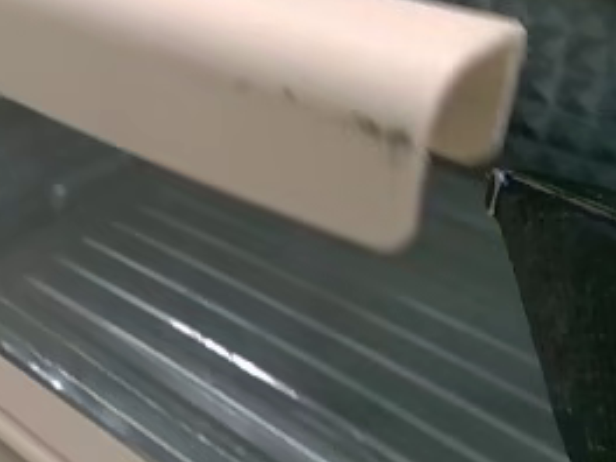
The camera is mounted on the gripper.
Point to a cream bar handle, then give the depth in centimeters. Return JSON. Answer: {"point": [178, 66], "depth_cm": 13.1}
